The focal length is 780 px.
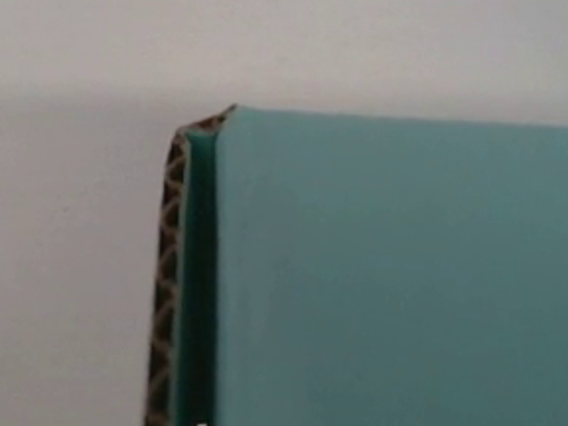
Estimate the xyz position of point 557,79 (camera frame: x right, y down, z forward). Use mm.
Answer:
(75, -36, 229)

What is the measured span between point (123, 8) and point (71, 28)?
15 mm

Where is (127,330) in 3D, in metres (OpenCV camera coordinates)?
(-0.031, 0.023, 0.151)

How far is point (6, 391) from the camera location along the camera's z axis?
13.7cm

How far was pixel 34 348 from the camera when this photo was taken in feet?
0.469

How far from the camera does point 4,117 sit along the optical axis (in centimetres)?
16.4

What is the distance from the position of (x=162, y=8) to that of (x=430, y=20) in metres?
0.076

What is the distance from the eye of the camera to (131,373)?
0.481 ft

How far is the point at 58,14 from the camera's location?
0.182 m

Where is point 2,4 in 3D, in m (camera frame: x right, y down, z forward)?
(-0.065, -0.048, 0.178)

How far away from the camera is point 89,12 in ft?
0.609

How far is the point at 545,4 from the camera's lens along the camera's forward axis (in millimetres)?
243

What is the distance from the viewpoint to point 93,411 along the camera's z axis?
0.141m

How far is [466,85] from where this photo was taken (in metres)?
0.216
